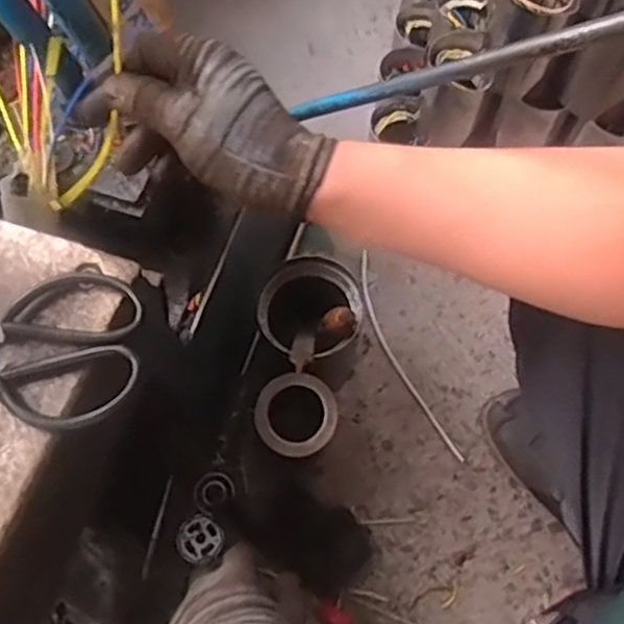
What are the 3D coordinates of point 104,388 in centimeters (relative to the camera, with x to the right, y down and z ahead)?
(-12.9, 4.6, 45.6)

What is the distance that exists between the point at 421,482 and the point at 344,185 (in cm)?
55.4

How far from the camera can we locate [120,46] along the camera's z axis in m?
0.415

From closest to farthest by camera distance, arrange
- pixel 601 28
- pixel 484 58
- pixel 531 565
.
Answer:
pixel 601 28 → pixel 484 58 → pixel 531 565

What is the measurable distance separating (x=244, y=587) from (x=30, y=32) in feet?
1.430

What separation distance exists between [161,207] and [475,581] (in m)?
0.556

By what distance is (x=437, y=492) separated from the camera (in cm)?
87.2

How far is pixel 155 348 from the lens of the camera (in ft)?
2.045

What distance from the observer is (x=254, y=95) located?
409 mm

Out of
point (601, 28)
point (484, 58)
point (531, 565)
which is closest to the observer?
point (601, 28)

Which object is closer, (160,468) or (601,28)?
(601,28)

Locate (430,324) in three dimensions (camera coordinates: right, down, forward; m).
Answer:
(0.161, 0.013, 0.932)

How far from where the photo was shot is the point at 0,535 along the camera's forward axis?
0.428 m

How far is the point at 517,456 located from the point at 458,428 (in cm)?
8.7

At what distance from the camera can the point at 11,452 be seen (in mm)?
447

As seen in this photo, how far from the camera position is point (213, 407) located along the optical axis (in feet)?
2.922

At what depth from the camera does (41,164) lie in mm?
586

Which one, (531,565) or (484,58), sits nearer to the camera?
(484,58)

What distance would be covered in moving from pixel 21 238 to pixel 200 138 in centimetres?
17.5

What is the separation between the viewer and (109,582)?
2.481 ft

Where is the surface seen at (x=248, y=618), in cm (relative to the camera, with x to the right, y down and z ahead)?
(-3.8, 18.7, 45.6)

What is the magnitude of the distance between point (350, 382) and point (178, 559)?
0.288 meters
